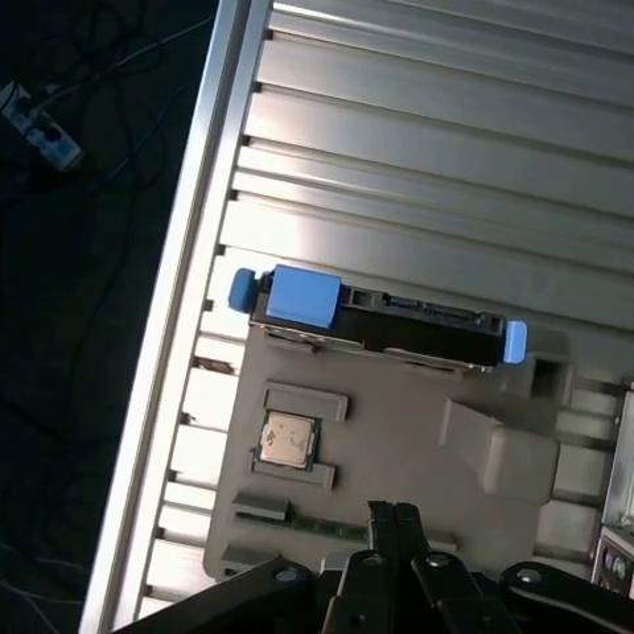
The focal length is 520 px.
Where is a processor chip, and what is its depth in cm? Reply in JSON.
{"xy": [288, 435], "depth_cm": 34.4}
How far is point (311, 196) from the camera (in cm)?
36.7
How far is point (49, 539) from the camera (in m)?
1.151
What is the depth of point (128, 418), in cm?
35.7
